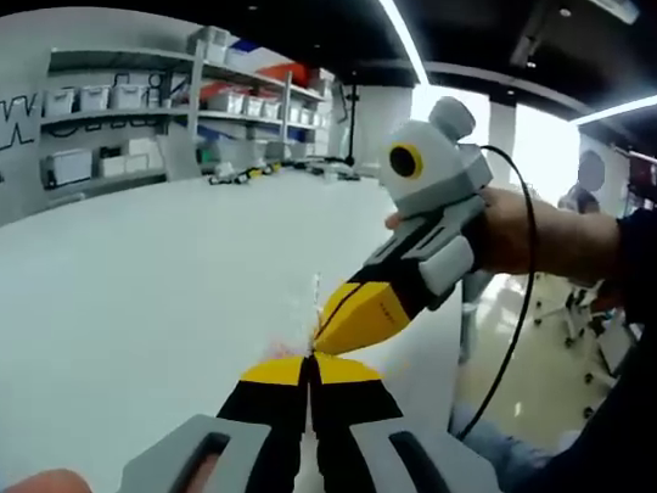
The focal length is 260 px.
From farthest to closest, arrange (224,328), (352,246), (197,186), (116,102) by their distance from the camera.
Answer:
(116,102) > (197,186) > (352,246) > (224,328)

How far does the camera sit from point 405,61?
3.78m

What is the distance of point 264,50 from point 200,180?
3.22 metres

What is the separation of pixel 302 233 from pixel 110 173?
207.1 centimetres

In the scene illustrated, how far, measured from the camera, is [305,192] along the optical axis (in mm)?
991

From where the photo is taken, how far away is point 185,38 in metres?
1.88

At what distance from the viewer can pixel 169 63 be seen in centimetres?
164.7

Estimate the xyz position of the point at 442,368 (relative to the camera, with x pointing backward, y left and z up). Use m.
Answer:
(-0.222, -0.117, -0.122)

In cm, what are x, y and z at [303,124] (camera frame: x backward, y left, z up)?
(-363.4, 36.0, 186.2)

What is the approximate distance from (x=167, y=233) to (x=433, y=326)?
0.52 metres

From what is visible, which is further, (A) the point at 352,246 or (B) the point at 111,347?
(A) the point at 352,246

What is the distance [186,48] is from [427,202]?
10.087ft

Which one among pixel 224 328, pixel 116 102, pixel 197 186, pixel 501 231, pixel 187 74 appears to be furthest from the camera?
pixel 187 74

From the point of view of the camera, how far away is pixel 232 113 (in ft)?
8.03

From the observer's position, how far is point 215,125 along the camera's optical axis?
268.8 cm

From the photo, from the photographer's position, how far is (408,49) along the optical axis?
112.04 inches

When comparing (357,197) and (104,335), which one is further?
(357,197)

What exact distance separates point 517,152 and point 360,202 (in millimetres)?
5156

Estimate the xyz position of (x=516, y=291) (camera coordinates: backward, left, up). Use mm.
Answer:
(-2179, -2008, -477)

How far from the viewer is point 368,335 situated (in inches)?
5.26

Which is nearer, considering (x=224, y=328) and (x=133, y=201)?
(x=224, y=328)

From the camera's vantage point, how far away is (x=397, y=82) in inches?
174.83

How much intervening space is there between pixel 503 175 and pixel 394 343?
553.0cm
